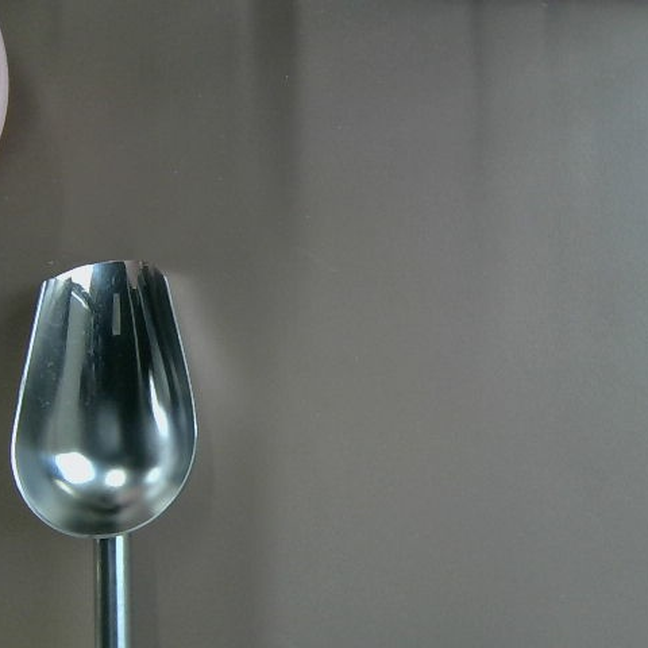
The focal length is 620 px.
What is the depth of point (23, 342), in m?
0.361
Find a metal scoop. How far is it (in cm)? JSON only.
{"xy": [105, 431], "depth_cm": 33.2}
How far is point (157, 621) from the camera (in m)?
0.362
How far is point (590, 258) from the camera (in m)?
0.350
